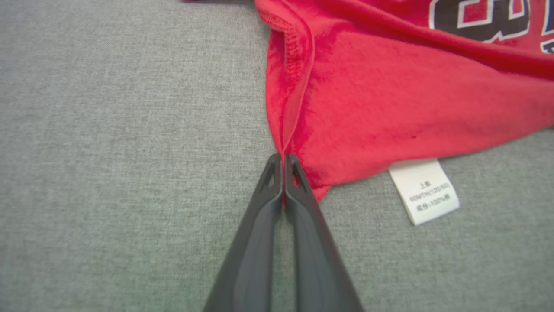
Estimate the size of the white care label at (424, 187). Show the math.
Real span ≈ 2.9 cm
Endpoints: (412, 160), (438, 217)
Apparent span = √((438 − 412)² + (217 − 160)²) = 63 px
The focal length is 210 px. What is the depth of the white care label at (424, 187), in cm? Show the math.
Depth = focal length × real span ÷ apparent span = 210 × 2.9 ÷ 63 = 9.7 cm
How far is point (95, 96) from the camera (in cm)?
11.6
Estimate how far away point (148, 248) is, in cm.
8.8
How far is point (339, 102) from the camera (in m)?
0.12
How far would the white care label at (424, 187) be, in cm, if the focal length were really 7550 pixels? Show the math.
Depth = focal length × real span ÷ apparent span = 7550 × 2.9 ÷ 63 = 347.5 cm
